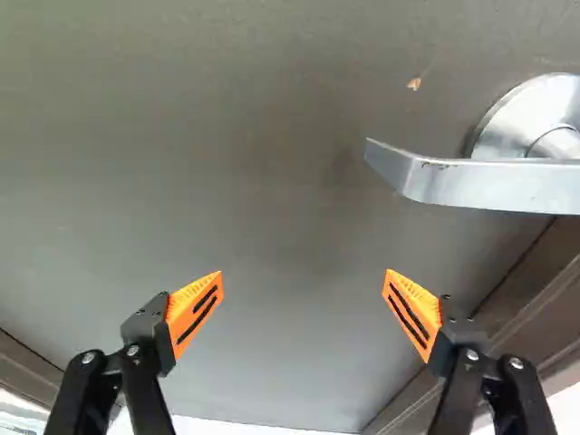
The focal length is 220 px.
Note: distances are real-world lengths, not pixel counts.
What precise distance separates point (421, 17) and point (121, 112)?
0.690 feet

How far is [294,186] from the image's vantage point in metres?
0.186

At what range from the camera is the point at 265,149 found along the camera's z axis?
16.9 cm

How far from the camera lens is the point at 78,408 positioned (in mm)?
78

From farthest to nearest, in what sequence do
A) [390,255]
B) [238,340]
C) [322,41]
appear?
[238,340]
[390,255]
[322,41]

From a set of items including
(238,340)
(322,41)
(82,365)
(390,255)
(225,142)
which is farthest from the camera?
(238,340)

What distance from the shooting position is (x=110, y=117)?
163mm

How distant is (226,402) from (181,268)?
1.718 ft

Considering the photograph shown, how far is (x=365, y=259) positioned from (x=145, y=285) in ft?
0.946

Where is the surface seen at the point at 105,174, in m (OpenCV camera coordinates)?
(-0.175, -0.048, 0.193)

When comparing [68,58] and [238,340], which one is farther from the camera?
[238,340]

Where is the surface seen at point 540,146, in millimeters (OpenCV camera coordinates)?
(153, -51, 131)

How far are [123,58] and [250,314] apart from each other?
297 millimetres

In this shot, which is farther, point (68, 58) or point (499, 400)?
point (68, 58)

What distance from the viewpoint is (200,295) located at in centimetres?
14.8

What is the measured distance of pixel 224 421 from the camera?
2.278 ft

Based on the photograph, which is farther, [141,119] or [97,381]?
[141,119]

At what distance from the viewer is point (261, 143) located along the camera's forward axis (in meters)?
0.166

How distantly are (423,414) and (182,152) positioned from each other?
54.6 centimetres

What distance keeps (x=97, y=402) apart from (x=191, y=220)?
0.494ft

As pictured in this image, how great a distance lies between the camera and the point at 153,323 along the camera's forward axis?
10.9 cm

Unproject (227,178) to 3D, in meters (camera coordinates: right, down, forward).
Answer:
(-0.061, -0.042, 0.187)

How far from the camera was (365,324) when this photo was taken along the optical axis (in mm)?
303
